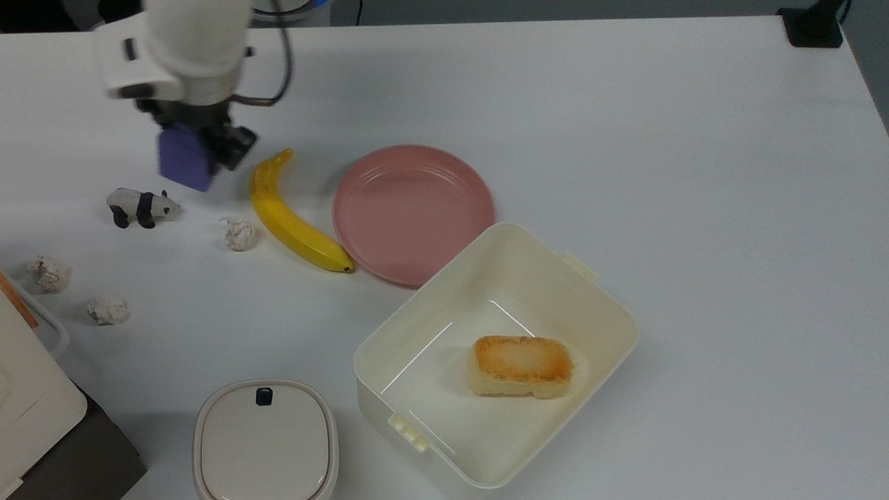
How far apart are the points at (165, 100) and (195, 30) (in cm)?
14.5
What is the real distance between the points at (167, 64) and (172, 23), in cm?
6.3
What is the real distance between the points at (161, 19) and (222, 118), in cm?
16.6
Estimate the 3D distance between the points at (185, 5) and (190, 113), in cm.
16.3
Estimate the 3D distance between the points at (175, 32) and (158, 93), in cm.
9.1
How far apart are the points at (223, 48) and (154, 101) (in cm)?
22.1
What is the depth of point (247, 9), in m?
0.623
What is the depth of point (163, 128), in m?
0.864
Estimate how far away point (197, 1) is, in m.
0.586
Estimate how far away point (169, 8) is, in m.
0.600
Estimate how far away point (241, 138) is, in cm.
80.6
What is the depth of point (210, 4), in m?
0.589
